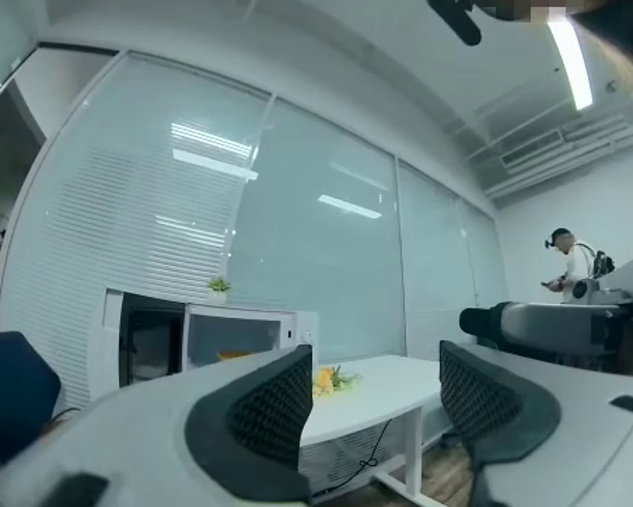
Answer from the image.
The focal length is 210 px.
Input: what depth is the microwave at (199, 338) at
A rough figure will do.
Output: 0.67 meters
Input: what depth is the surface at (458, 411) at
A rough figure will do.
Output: 0.06 meters
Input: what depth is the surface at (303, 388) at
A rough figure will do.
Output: 0.09 meters
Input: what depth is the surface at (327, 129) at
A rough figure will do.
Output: 1.35 meters
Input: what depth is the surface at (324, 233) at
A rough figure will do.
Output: 1.16 meters
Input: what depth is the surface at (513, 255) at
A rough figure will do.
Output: 2.11 meters
